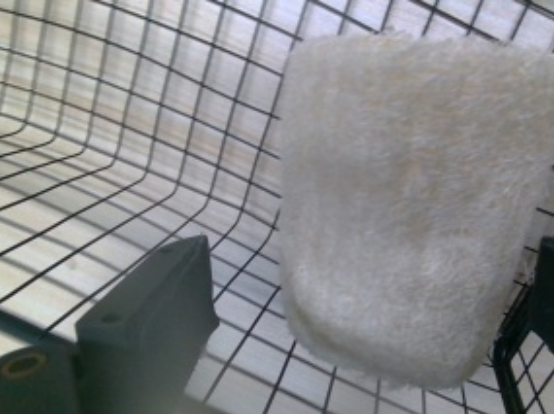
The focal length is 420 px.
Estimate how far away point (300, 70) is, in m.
0.088
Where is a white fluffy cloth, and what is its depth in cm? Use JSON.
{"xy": [418, 205], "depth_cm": 8.3}
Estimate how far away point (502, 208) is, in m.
0.087
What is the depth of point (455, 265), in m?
0.090
